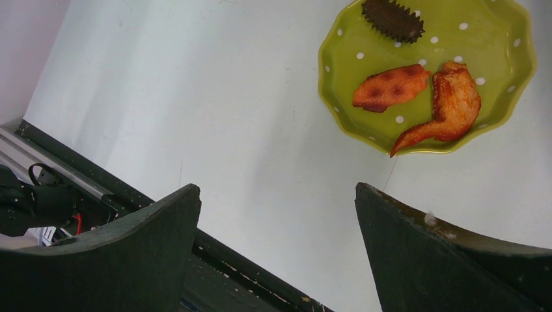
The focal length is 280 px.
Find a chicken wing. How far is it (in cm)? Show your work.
Position in the image: (392, 87)
Edges: (386, 71), (396, 103)
Size in the image = √((396 - 386)² + (103 - 71)²) = 34 px
Actual size ≈ 3.4 cm
Depth = focal length × actual size / size in the image = 280 × 3.4 / 34 = 28.0 cm
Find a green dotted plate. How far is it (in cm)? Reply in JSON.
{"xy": [478, 29], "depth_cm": 27.1}
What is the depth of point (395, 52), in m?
0.298
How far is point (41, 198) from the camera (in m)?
0.396
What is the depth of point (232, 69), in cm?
38.5
